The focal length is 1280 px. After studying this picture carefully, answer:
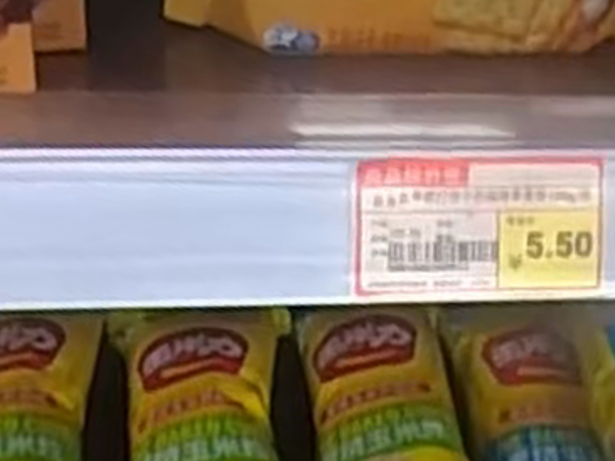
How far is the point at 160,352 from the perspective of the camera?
542 mm

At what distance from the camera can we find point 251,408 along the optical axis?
1.682 feet

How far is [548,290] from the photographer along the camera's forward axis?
1.172 feet

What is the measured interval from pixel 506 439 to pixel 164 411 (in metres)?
0.135

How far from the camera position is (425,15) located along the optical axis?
1.363 ft

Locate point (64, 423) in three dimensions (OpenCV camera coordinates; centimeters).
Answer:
(-9.3, 7.4, 50.0)

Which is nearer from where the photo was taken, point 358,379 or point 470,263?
point 470,263

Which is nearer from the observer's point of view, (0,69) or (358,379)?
(0,69)

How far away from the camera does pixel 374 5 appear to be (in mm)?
412

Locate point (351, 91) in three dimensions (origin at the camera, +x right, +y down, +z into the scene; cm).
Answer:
(1.5, -4.7, 42.9)

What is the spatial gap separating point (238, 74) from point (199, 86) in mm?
14

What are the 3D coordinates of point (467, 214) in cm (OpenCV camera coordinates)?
(4.4, -0.4, 35.3)

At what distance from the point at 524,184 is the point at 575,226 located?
1.9cm

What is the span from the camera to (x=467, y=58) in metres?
0.431

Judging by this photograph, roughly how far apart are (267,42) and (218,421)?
0.152 metres

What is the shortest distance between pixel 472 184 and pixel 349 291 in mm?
45

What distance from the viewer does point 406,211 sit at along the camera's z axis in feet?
1.150

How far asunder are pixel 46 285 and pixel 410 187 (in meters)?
0.103

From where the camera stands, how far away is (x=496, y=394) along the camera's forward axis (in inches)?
20.88

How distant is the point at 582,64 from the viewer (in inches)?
17.18
